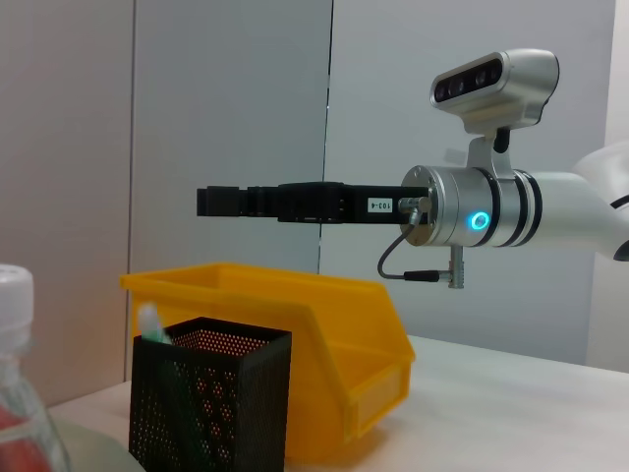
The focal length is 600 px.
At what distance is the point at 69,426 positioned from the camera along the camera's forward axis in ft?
1.169

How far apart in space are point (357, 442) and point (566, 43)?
66.2 centimetres

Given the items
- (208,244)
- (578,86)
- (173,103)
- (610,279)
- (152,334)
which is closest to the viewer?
(152,334)

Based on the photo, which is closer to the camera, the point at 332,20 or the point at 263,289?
the point at 263,289

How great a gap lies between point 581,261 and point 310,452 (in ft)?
1.934

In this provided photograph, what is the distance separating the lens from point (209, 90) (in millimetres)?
686

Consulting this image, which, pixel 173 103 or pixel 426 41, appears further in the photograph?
pixel 426 41

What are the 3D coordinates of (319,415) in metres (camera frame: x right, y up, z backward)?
(0.008, -0.126, -0.426)

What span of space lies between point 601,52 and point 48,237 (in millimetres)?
762

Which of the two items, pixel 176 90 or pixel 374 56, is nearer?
pixel 176 90

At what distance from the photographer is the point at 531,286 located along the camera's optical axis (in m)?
0.880

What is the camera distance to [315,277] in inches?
22.36

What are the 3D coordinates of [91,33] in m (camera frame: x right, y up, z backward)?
(-0.193, 0.183, -0.539)

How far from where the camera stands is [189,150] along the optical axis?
0.662 m

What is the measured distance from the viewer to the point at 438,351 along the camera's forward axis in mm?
777

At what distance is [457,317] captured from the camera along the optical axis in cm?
90.9

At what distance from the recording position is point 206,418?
33.3 cm

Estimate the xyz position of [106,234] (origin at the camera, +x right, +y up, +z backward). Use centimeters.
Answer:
(-19.1, 0.4, -57.0)

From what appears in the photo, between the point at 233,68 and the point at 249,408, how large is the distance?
49.1 cm

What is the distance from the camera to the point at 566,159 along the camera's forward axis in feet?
2.828

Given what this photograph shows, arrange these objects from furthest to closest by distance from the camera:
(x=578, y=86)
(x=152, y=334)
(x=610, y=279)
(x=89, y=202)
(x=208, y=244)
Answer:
(x=610, y=279) > (x=578, y=86) > (x=208, y=244) > (x=89, y=202) > (x=152, y=334)

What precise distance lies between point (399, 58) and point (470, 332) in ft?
1.405
